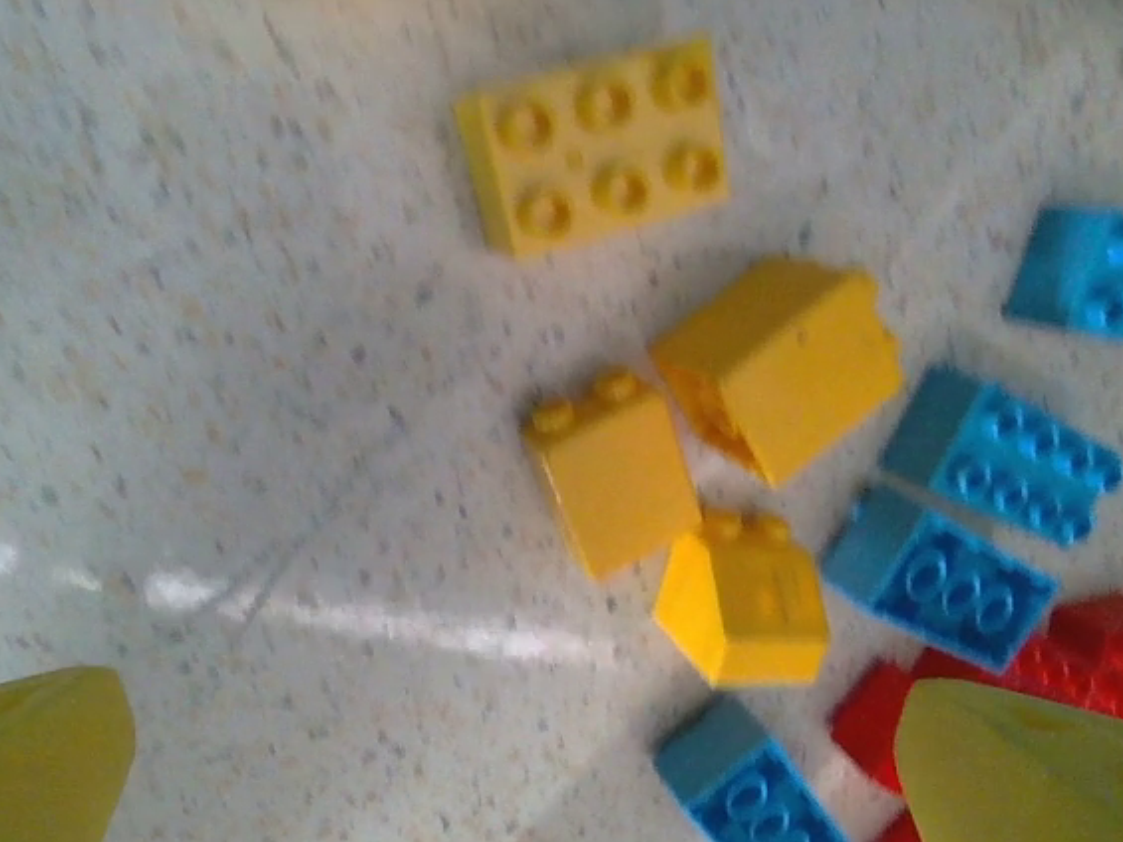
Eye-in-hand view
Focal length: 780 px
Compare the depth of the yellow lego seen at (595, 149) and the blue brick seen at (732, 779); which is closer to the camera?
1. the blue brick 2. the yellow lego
2
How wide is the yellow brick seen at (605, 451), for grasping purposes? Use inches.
1.2 inches
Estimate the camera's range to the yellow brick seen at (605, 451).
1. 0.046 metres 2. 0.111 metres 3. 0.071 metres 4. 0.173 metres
4
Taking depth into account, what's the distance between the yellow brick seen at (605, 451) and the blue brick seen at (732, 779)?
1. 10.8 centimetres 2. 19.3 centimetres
1
